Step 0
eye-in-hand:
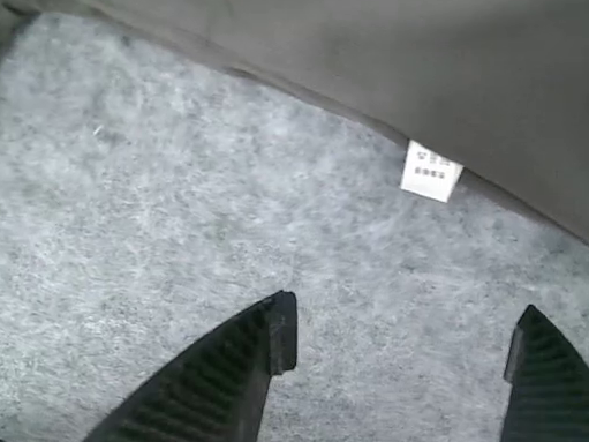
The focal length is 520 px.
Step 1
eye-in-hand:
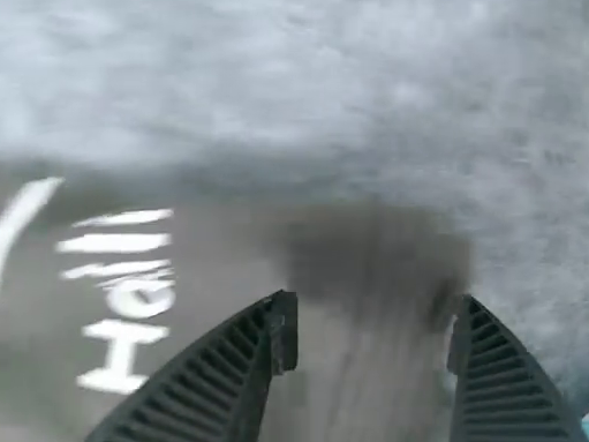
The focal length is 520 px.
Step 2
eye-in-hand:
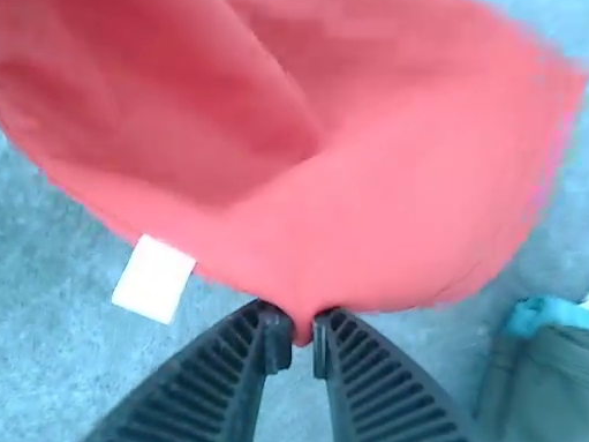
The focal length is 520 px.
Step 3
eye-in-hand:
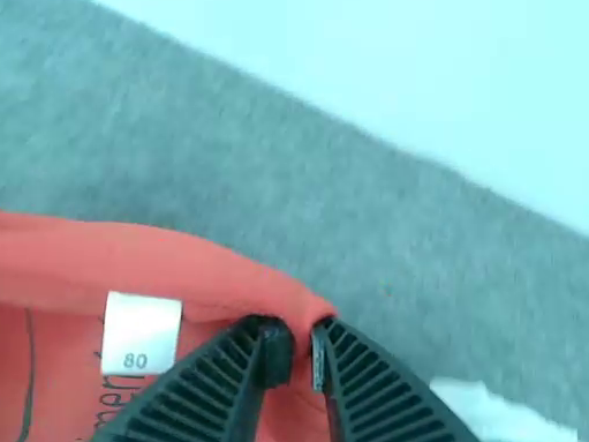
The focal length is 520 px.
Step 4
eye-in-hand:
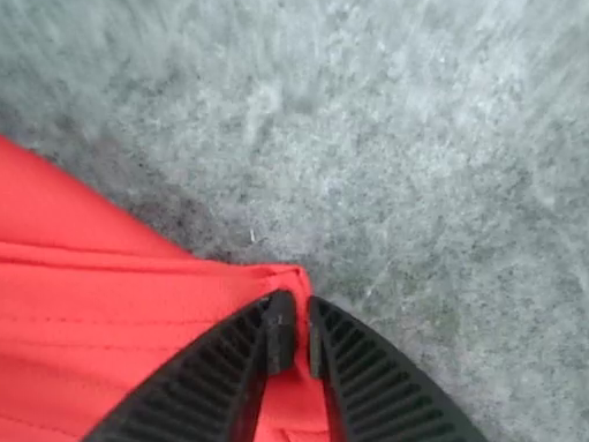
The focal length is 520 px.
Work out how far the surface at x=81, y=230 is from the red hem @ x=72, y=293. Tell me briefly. Around 0.016 m.
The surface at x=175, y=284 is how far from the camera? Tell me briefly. Roughly 0.122 m from the viewpoint.
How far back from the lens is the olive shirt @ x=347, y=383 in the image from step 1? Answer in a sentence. That's 0.152 m.
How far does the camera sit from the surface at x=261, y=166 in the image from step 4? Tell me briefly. Somewhere near 0.122 m.
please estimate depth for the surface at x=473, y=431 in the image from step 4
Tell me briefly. 0.084 m or so.
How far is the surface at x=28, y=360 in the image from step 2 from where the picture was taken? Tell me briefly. About 0.274 m.
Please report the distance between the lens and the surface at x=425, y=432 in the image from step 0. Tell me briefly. Depth: 0.218 m.
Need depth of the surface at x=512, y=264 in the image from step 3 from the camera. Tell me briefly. Depth: 0.451 m.
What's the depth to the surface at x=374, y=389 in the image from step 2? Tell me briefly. 0.098 m or so.
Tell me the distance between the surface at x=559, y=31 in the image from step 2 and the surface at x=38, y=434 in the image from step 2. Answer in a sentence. They're about 0.374 m apart.
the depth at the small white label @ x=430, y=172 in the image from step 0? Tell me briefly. Roughly 0.150 m.
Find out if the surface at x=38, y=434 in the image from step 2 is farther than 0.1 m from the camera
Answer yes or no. Yes
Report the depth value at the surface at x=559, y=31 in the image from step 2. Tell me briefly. Roughly 0.320 m from the viewpoint.
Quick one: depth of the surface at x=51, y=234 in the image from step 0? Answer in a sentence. Its depth is about 0.185 m.
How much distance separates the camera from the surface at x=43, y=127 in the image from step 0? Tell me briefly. 0.166 m or so.
